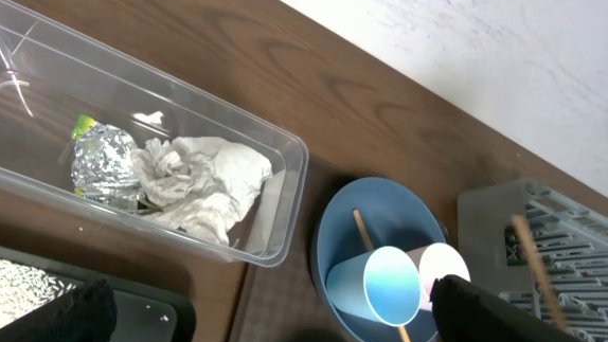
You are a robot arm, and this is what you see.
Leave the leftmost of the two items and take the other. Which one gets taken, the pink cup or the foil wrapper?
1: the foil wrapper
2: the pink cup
2

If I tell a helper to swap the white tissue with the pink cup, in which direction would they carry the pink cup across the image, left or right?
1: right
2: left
2

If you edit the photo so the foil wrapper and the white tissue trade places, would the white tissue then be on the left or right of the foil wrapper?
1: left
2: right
1

